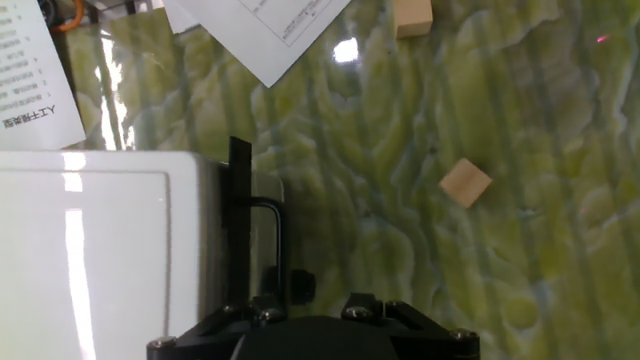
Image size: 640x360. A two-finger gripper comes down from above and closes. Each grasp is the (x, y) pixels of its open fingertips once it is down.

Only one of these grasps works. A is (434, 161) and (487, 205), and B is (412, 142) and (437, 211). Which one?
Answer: A

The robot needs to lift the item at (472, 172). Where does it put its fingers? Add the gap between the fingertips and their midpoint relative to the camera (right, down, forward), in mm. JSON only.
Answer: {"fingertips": [[437, 163], [484, 203]], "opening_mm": 52, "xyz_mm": [119, 6, 390]}

